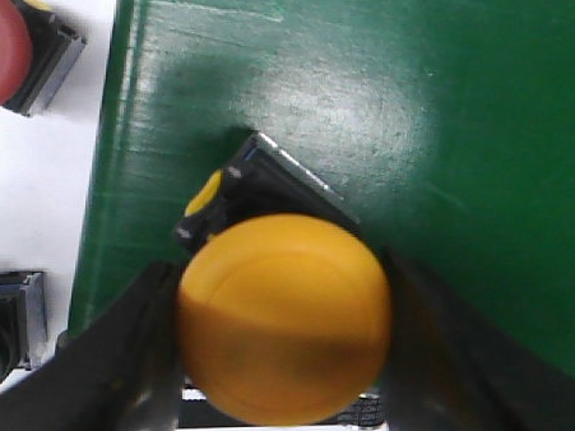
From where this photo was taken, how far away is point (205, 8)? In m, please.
~0.18 m
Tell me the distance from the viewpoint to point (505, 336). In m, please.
~0.09 m
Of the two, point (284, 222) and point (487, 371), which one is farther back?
Point (284, 222)
